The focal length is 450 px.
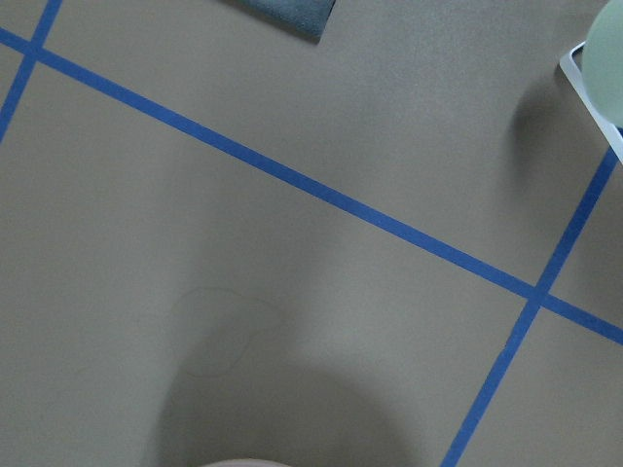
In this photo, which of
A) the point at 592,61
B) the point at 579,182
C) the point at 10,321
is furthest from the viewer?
the point at 10,321

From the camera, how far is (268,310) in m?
0.324

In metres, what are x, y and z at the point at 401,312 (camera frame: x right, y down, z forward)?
(0.063, 0.057, 0.319)

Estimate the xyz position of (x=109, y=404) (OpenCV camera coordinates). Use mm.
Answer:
(-151, 128, 334)

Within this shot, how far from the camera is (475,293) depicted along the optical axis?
316 millimetres

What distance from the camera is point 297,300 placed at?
1.059ft

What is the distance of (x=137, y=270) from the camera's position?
328 millimetres

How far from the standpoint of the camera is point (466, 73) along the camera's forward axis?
308mm

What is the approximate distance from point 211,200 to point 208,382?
0.133 m

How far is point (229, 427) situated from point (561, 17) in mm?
370

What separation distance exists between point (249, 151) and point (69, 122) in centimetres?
13.3

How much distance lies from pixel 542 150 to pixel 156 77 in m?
0.274

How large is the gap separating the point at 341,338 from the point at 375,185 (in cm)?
11.2

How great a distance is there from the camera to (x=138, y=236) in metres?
0.326

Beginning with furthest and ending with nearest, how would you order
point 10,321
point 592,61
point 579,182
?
point 10,321 > point 579,182 > point 592,61

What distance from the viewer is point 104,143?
32.4cm

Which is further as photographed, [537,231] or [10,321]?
[10,321]

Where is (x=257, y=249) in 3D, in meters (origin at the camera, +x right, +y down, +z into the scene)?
(-0.040, 0.012, 0.322)

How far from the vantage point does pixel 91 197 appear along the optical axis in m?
0.327

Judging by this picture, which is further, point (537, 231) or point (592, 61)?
point (537, 231)

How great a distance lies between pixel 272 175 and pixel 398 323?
0.454ft

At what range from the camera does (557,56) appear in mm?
305
